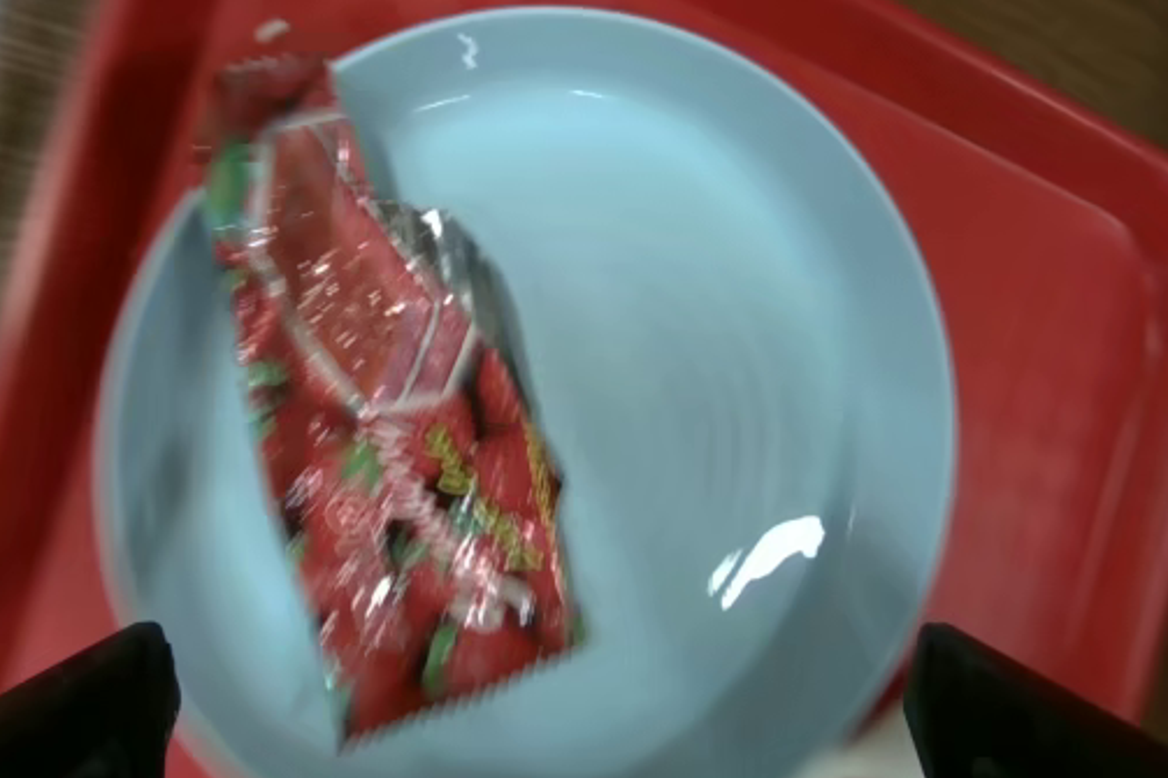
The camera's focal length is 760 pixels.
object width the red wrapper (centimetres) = 5
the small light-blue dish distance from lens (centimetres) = 18
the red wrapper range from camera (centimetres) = 16
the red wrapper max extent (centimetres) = 13
